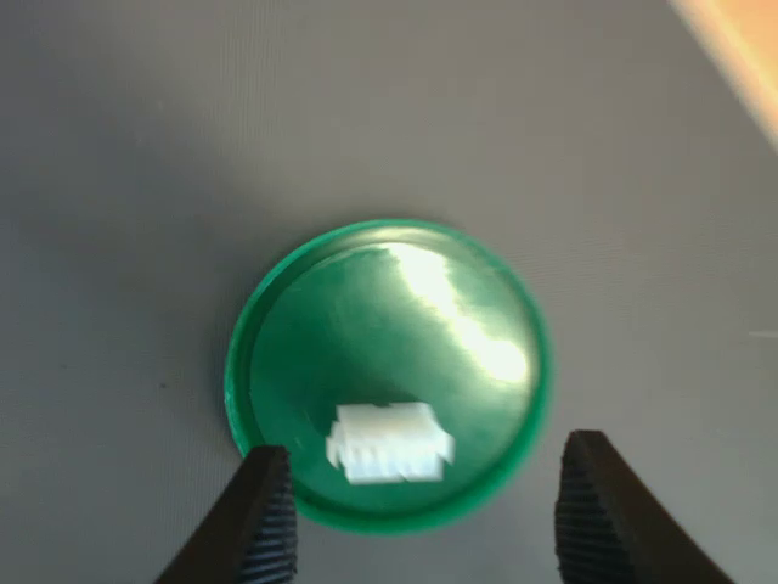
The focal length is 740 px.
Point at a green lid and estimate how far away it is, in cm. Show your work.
Pixel: (401, 293)
Opposite edges: (279, 262), (498, 486)
Size in pixels = sqrt((498 - 279)**2 + (486 - 262)**2) = 313 px
True size ~ 8.9 cm
Depth = focal length * true size / size in pixels = 740 * 8.9 / 313 = 21.0 cm
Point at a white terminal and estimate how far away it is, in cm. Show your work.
Pixel: (389, 445)
Opposite edges: (325, 446), (453, 440)
Size in pixels = sqrt((453 - 325)**2 + (446 - 440)**2) = 128 px
True size ~ 3.6 cm
Depth = focal length * true size / size in pixels = 740 * 3.6 / 128 = 20.8 cm
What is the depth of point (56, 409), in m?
0.199
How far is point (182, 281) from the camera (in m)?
0.195
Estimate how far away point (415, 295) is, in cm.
20.0
